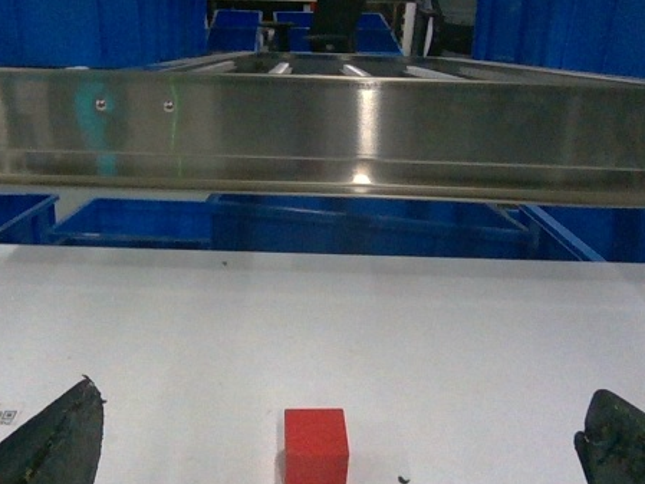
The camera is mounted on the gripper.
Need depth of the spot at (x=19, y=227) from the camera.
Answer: 133.9 centimetres
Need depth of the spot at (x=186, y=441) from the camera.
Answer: 35.8 centimetres
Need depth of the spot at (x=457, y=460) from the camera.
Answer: 35.9 centimetres
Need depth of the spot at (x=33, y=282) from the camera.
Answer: 51.2 centimetres
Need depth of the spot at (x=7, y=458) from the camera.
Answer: 7.3 centimetres
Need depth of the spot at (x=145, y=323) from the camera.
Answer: 46.5 centimetres
